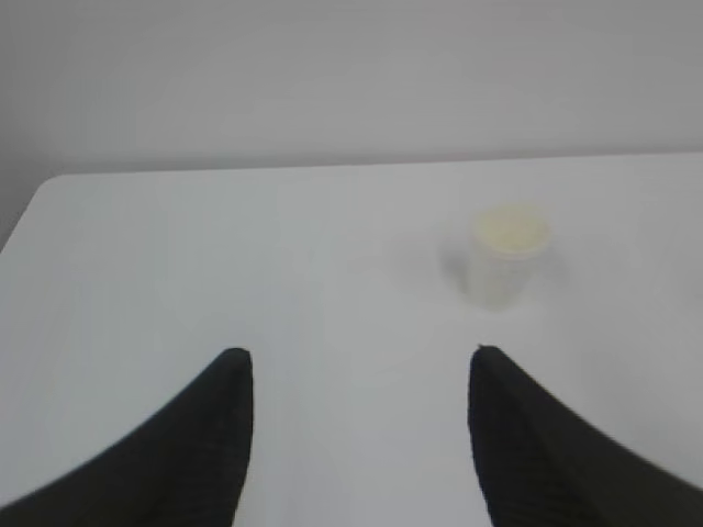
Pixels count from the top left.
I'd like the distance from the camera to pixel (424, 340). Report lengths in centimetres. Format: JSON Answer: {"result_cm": 51.3}
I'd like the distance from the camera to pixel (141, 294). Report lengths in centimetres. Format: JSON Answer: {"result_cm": 55.1}
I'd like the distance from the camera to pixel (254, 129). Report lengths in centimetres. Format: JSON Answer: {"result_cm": 69.6}
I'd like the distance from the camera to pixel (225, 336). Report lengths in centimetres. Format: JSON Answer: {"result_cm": 51.2}
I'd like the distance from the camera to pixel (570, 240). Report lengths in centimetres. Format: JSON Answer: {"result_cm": 62.1}
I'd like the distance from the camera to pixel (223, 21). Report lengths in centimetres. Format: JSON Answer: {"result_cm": 59.4}
